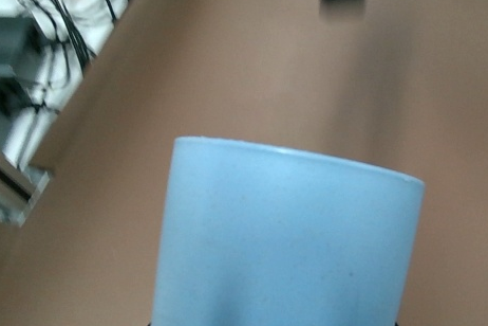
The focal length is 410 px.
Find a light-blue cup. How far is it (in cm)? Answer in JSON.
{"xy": [284, 250], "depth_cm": 8.9}
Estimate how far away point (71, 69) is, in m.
0.61
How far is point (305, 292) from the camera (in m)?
0.09
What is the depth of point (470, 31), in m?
0.70
